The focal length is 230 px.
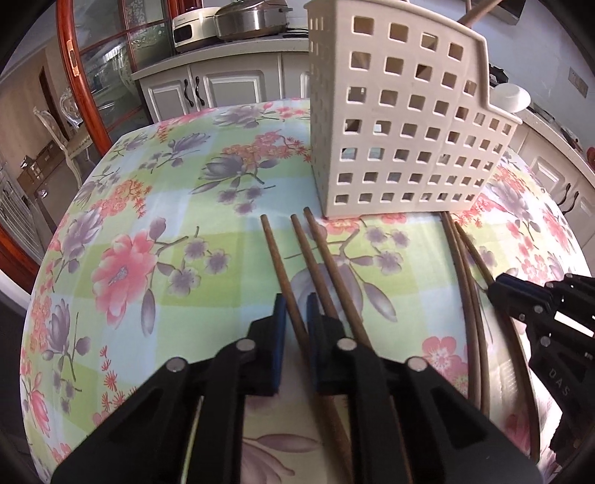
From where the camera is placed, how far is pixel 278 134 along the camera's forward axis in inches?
9.79

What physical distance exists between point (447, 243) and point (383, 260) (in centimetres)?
6.4

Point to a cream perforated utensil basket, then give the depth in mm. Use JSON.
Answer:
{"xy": [402, 123], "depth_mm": 103}

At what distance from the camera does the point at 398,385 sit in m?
0.064

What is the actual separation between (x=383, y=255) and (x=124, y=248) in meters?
0.212

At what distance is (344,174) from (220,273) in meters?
0.102

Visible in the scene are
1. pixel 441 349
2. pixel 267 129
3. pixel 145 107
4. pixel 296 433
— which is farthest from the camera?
pixel 145 107

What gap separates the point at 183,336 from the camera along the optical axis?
0.121 m

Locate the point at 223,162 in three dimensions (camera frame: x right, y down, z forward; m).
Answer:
(-0.075, -0.085, 0.219)

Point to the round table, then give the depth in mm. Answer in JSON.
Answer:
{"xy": [123, 231], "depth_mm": 172}

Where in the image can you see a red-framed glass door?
[74, 75]

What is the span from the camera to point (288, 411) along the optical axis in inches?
3.84

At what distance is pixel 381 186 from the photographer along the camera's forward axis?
0.142 meters

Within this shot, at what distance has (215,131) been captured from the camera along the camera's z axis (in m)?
0.265

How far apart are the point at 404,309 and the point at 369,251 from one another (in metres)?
0.046

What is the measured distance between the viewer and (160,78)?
65.0 centimetres

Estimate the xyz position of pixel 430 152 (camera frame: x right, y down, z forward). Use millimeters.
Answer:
(84, -59, 118)

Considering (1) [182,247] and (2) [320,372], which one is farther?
(1) [182,247]

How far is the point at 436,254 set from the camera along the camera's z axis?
150 mm

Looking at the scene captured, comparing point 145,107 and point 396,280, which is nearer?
point 396,280
